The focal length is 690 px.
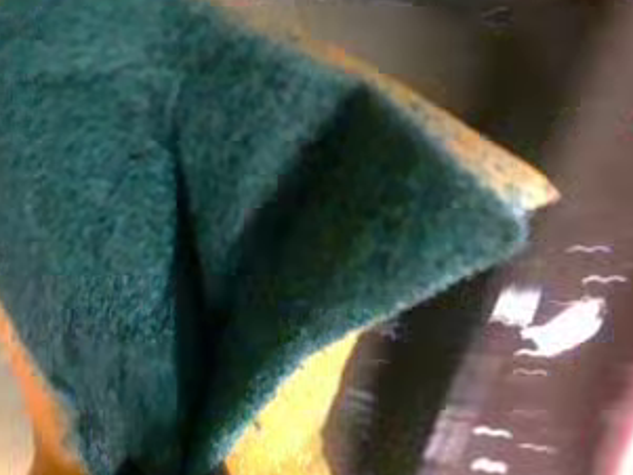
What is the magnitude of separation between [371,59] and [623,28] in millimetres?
61

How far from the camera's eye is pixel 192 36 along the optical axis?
9.9cm

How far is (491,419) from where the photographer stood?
0.21 meters

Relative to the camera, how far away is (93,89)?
95 millimetres

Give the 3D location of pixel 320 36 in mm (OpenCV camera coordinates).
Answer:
(0, -44, 154)

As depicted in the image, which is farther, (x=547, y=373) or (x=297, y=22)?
(x=547, y=373)

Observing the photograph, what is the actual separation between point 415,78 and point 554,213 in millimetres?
55

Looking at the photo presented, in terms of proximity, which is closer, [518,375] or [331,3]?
[331,3]

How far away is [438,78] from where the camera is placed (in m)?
0.17

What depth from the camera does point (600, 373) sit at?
0.21 meters

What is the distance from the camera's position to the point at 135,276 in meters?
0.09

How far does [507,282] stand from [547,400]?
0.145 ft

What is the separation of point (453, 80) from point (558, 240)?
0.06m

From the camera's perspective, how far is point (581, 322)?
20.6cm

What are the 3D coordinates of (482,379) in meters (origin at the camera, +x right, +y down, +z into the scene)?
(0.046, 0.041, 0.206)

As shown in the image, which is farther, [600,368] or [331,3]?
[600,368]

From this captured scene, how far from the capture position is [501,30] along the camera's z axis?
0.544 ft

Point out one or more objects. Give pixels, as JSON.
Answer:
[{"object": "sponge", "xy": [198, 232]}]
